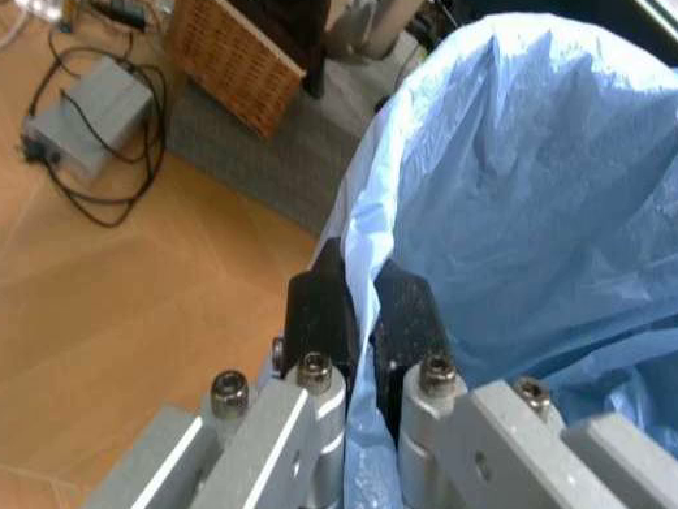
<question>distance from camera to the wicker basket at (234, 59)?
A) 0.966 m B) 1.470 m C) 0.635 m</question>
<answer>A</answer>
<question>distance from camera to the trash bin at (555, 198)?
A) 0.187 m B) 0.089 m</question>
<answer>A</answer>
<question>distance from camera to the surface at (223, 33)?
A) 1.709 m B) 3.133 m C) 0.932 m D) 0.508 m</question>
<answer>C</answer>
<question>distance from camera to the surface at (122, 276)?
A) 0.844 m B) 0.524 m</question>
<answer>A</answer>
